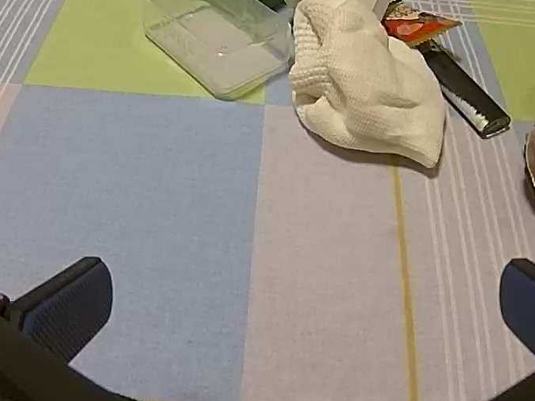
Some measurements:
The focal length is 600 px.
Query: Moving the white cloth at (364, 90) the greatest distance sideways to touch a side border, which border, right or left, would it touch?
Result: Left
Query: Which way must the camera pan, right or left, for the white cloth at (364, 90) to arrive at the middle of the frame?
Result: Right
